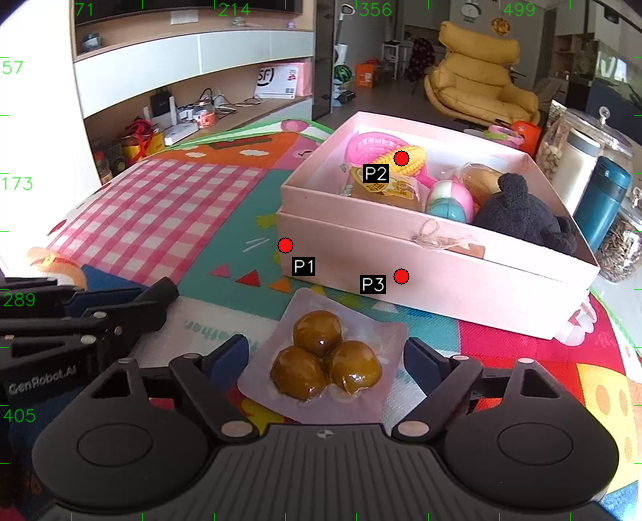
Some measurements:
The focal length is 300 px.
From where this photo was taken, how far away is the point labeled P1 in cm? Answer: 17.9 cm
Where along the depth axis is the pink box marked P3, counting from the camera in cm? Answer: 16.7 cm
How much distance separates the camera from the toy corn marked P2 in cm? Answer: 26.3 cm
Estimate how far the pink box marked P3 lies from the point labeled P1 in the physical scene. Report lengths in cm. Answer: 7.1 cm
